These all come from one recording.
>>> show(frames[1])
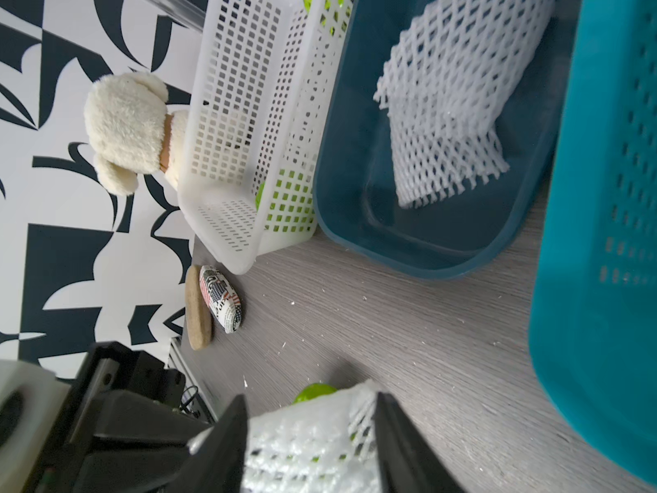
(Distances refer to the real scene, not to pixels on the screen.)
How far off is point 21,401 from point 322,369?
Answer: 0.272m
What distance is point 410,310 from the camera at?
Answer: 0.253m
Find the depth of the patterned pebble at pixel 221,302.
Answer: 0.449m
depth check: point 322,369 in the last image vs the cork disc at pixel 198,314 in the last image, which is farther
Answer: The cork disc at pixel 198,314 in the last image
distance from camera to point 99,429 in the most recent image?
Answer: 0.130m
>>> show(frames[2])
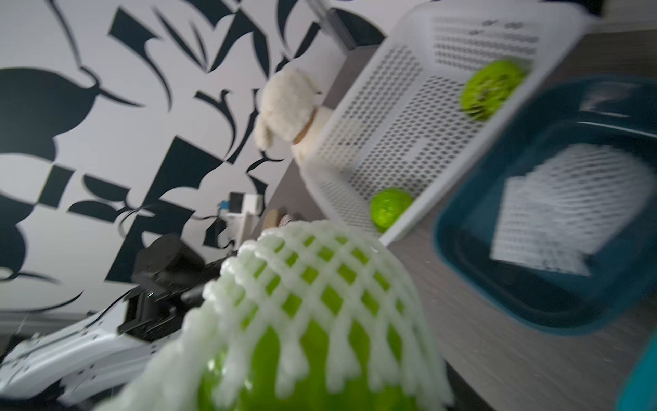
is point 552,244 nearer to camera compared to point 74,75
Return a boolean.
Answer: True
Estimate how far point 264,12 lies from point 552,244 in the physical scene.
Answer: 0.696m
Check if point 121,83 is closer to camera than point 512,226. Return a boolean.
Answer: False
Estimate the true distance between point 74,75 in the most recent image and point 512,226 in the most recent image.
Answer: 0.778m
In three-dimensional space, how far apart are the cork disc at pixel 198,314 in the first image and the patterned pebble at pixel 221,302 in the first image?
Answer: 0.119m
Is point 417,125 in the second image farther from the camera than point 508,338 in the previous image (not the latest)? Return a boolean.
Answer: True
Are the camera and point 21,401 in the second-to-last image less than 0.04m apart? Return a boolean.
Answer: False
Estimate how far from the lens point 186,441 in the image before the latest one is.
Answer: 0.137m
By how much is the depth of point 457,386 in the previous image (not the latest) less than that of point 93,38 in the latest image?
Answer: 0.226m
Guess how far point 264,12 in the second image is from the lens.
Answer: 0.568m
